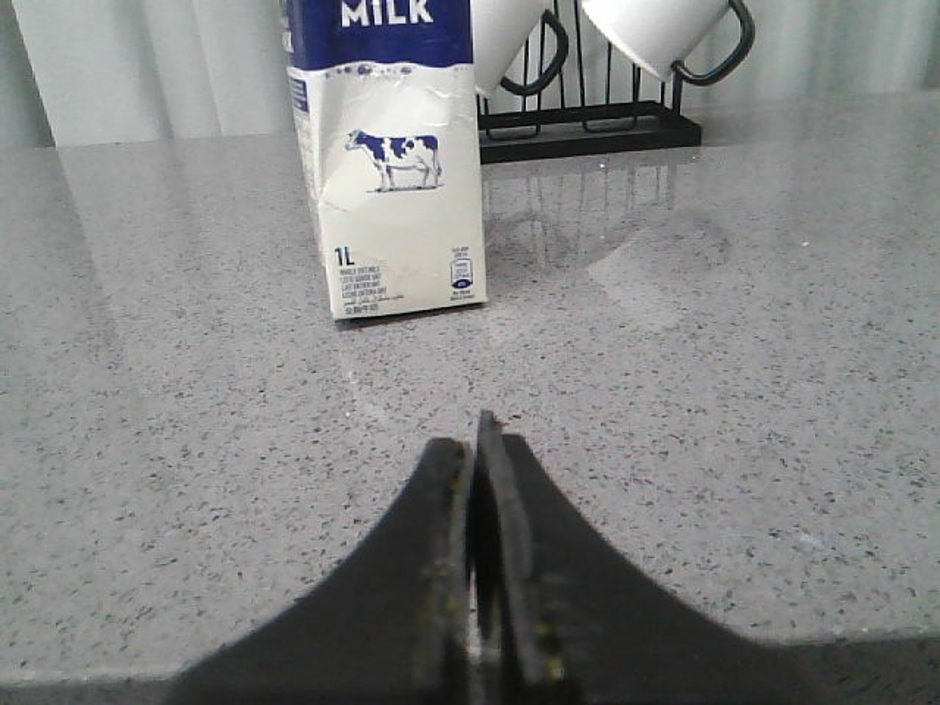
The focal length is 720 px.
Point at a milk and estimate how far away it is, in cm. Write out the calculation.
Position in the image: (391, 162)
Endpoints: (303, 160), (477, 150)
Apparent size = √((477 − 303)² + (160 − 150)²) = 174 px
Physical size ≈ 7.5 cm
Distance = focal length × physical size / apparent size = 720 × 7.5 / 174 = 31.0 cm
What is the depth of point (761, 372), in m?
0.28
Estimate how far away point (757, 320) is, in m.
0.32
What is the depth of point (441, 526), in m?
0.09
